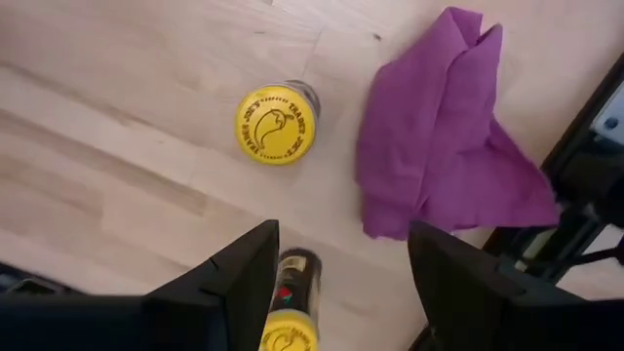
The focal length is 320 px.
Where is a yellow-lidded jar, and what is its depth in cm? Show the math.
Position in the image: (280, 108)
Endpoints: (236, 122), (316, 122)
Size in pixels = 316 - 236 = 80 px
Actual size ≈ 4.7 cm
Distance from the camera = focal length × actual size / size in pixels = 320 × 4.7 / 80 = 18.8 cm
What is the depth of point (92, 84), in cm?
29.3
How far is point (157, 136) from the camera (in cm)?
30.7
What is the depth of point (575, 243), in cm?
29.6
